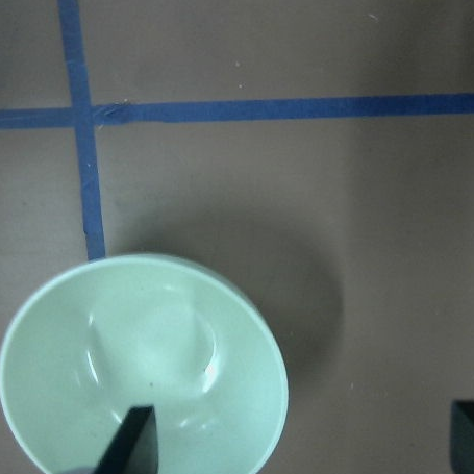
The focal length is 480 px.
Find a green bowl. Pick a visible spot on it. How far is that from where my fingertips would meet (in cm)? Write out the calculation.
Where the fingertips would meet: pixel (300, 414), depth ≈ 16.0 cm
Green bowl: pixel (124, 332), depth ≈ 27.3 cm
Forward = object depth − fingertip depth = 27.3 − 16.0 = 11.3 cm
Right of the fingertips ≈ -9.1 cm
Down from the fingertips ≈ -0.5 cm
Total distance = √(forward² + right² + down²) = √(11.3² + (-9.1)² + (-0.5)²) = 14.5 cm
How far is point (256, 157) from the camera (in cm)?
25.2
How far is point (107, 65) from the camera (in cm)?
24.3
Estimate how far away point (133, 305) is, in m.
0.267
